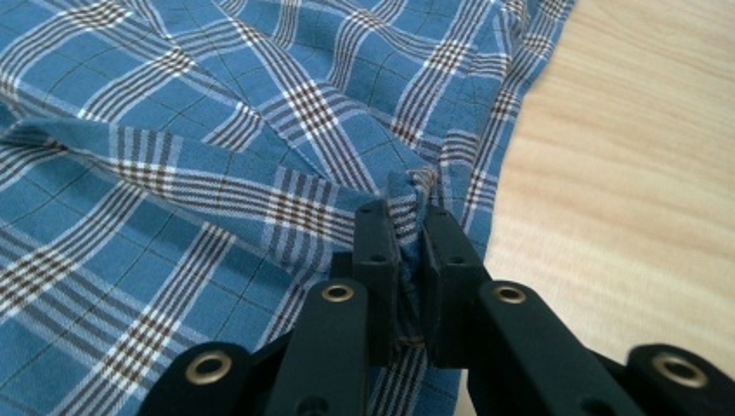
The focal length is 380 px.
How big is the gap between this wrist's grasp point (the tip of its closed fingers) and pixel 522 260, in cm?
4.4

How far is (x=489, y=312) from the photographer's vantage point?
2.48 inches

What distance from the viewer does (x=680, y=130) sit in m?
0.158

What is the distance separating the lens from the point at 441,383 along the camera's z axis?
3.18 inches

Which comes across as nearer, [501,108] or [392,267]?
[392,267]

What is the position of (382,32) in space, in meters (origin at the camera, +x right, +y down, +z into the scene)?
(0.006, -0.072, 0.154)

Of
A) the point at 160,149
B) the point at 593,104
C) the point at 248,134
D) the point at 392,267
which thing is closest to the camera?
the point at 392,267

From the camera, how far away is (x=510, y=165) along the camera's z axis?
138 millimetres

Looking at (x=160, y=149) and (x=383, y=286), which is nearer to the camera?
(x=383, y=286)

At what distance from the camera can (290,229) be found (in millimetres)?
93

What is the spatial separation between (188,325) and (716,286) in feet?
0.530

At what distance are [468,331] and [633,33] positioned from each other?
199mm

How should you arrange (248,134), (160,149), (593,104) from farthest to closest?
(593,104) > (248,134) > (160,149)

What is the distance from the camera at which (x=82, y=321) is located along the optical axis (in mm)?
86

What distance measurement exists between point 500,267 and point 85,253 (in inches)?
4.52

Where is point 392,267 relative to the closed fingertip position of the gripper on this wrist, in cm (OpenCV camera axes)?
(-0.4, 0.5, -4.0)

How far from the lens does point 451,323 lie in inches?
2.89

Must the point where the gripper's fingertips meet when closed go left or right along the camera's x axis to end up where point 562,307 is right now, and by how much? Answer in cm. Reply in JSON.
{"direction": "right", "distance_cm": 5.1}

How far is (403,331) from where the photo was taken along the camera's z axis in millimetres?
86

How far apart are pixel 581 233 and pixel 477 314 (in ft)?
0.271

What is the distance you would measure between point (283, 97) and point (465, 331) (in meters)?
0.094

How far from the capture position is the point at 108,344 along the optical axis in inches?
3.30

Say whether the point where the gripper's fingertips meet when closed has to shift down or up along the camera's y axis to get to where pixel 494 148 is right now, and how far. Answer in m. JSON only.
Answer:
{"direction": "up", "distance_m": 0.027}

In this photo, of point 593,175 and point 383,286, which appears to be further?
point 593,175

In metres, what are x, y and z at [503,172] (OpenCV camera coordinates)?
(0.049, -0.013, 0.134)

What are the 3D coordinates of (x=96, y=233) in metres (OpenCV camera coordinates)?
(-0.070, 0.007, 0.097)

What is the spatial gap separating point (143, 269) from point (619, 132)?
0.581 feet
